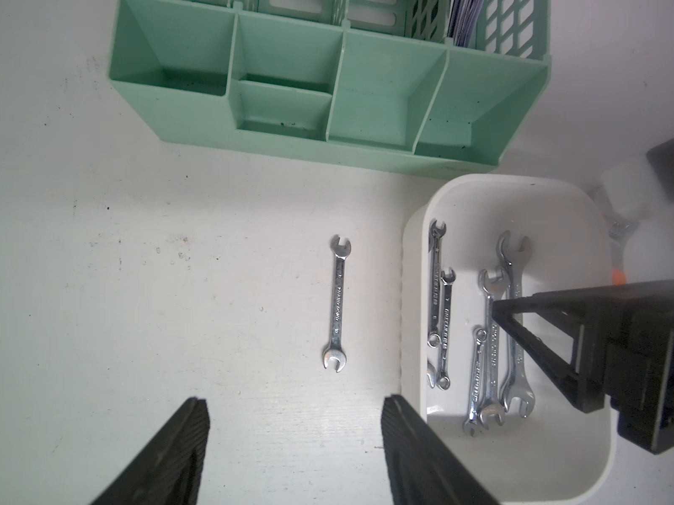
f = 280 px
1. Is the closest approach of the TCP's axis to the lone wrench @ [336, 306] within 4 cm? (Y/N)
N
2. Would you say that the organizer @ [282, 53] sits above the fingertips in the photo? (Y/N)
Y
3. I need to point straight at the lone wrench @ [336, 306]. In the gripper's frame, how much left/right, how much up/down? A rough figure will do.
right 4 cm, down 9 cm
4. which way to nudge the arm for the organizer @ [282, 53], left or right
left
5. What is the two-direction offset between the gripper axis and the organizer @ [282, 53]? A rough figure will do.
left 1 cm, up 12 cm
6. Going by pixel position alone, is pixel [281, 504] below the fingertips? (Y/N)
Y
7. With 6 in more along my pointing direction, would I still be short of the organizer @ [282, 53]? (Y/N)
Y
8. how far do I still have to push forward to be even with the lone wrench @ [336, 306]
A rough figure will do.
16 cm
